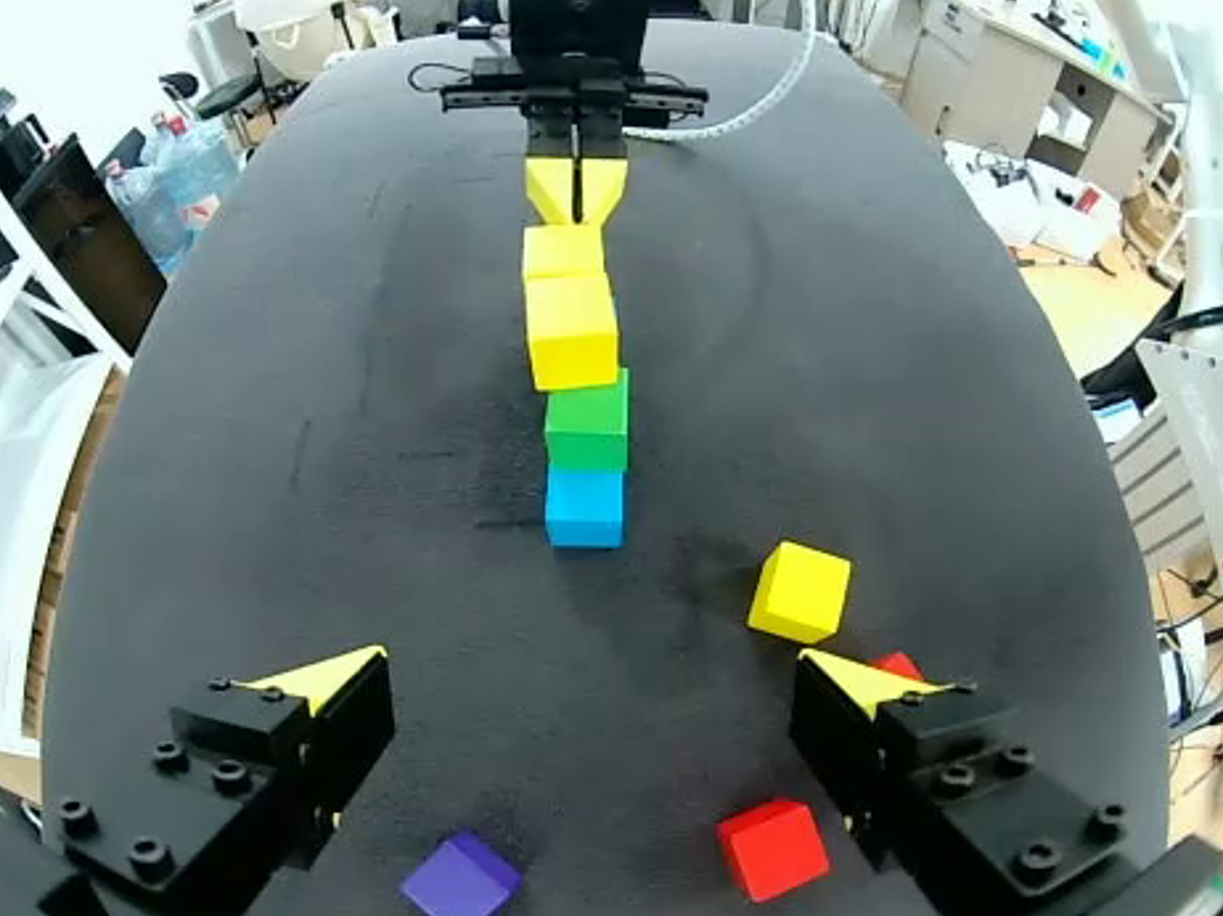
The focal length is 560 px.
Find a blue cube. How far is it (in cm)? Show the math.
Pixel: (583, 501)
Edges: (546, 506), (623, 506)
Size in pixels = 623 - 546 = 77 px
Real size ~ 3.0 cm
Depth = focal length * real size / size in pixels = 560 * 3.0 / 77 = 21.8 cm
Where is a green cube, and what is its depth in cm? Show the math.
Pixel: (583, 416)
Edges: (546, 419), (628, 419)
Size in pixels = 628 - 546 = 82 px
Real size ~ 3.0 cm
Depth = focal length * real size / size in pixels = 560 * 3.0 / 82 = 20.5 cm
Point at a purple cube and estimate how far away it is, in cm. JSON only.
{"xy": [467, 880], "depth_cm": 15.0}
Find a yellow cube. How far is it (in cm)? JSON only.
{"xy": [803, 586], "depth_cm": 20.0}
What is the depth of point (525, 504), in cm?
25.2
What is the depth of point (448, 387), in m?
0.285
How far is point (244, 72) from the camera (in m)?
1.866
